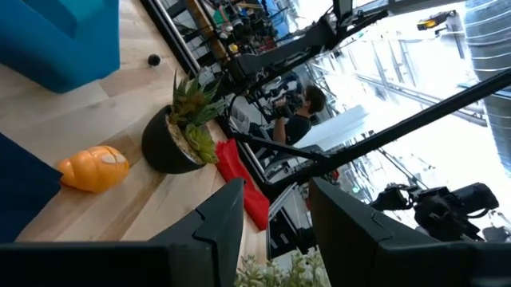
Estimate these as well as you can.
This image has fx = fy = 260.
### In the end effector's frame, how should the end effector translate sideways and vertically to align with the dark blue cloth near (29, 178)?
left: 7.3 inches, down: 1.4 inches

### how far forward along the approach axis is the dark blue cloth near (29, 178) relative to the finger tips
~3.1 inches

